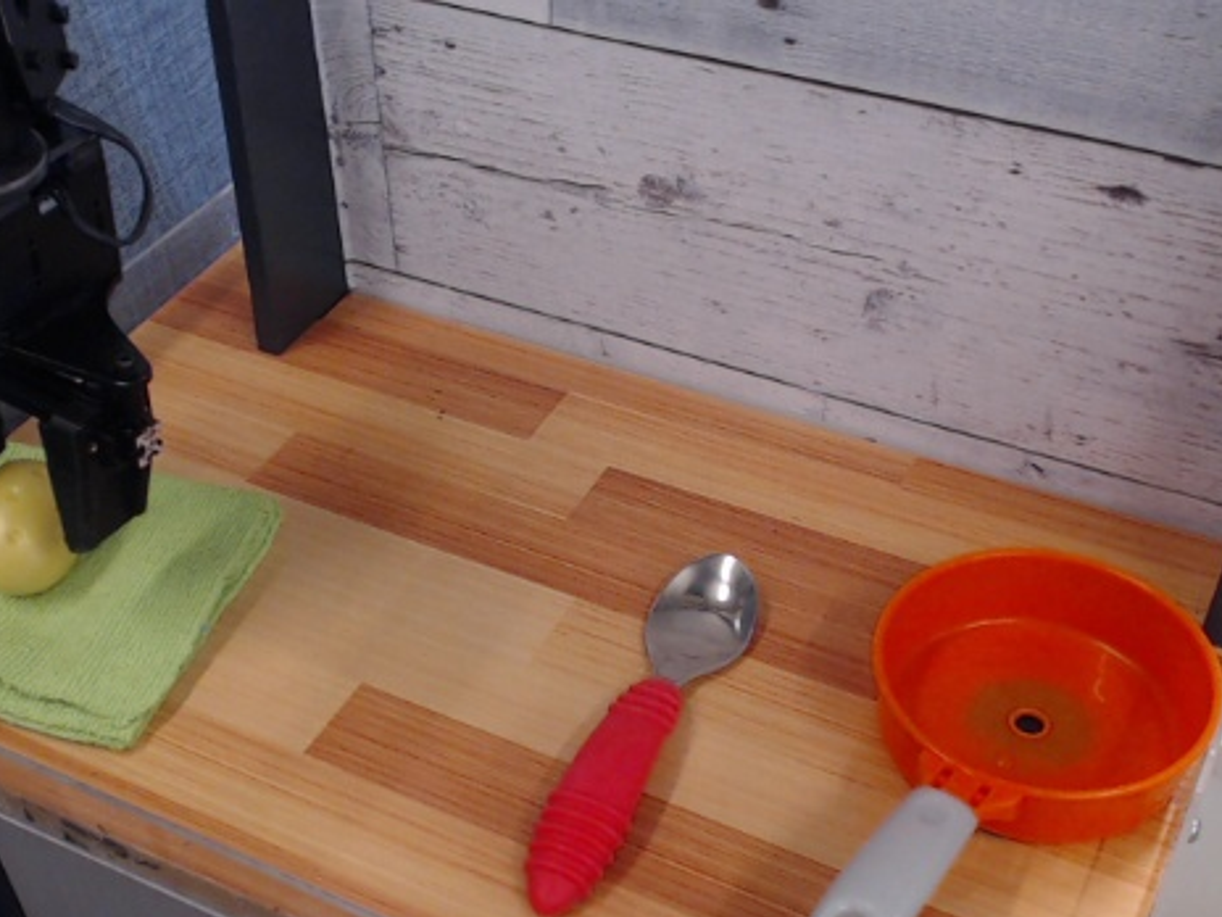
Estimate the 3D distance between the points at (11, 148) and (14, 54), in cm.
2.7
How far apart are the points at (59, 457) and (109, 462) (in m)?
0.01
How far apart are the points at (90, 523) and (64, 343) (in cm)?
5.2
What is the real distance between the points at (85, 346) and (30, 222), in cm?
3.3
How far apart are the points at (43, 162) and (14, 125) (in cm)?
1.1
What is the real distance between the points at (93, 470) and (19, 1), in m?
0.12
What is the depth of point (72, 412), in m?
0.42
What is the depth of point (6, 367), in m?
0.44
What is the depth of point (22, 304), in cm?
41.7
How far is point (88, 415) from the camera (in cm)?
42.0
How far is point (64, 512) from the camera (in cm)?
44.4
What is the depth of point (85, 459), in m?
0.42
